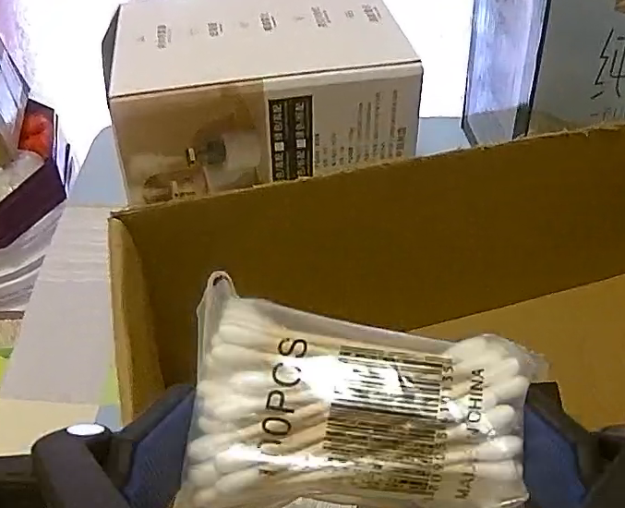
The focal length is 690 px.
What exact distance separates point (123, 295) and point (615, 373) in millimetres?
282

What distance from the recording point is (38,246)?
36.29 inches

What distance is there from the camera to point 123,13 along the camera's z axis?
1.416 feet

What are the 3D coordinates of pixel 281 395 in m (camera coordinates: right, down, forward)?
(-0.007, 0.029, 0.138)

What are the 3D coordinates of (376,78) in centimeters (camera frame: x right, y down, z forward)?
(3.5, -9.8, 37.7)

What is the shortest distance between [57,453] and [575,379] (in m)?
0.340

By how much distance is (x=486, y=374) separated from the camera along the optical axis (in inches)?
5.44

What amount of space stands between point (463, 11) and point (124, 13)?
1056 millimetres

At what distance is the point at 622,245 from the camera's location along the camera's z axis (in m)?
0.405

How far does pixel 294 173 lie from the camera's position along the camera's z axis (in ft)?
1.354

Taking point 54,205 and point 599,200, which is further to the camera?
point 54,205

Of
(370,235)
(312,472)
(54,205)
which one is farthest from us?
(54,205)

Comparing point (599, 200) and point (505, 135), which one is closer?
point (599, 200)

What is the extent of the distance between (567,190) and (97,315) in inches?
11.38

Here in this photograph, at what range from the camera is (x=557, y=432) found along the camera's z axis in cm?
11.5

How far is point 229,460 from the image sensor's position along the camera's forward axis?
133 millimetres

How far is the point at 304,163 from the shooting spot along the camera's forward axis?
1.343 ft

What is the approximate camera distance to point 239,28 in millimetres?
406

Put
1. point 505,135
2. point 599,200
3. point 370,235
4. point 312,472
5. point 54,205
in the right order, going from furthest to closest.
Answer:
point 54,205
point 505,135
point 599,200
point 370,235
point 312,472

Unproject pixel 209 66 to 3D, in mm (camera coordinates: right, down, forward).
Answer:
(-59, -104, 374)

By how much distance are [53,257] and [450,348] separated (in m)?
0.376

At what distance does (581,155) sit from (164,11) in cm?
27.6
